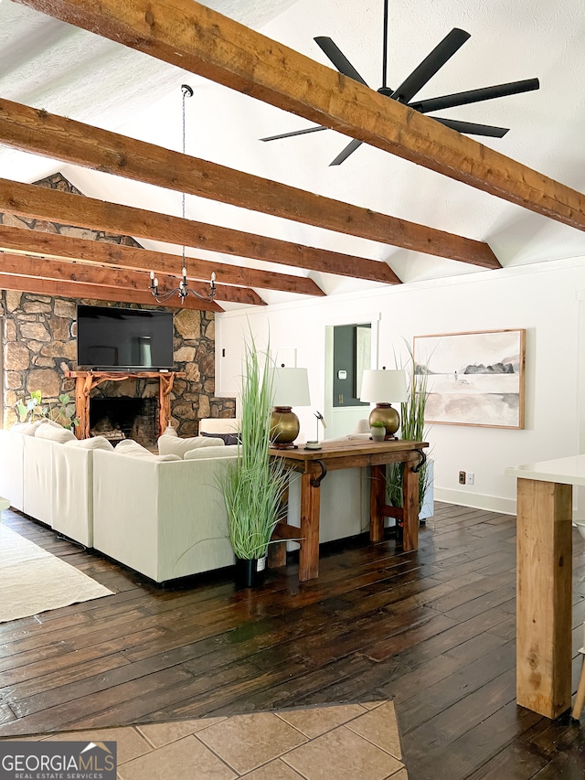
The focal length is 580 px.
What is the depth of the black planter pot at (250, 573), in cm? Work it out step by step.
Endpoints: (251, 558), (251, 588)
True span ≈ 18.4 cm
Span in the image = 588 - 558 = 30 px
Distance from the camera = focal length × true span / span in the image = 580 × 18.4 / 30 = 355.7 cm
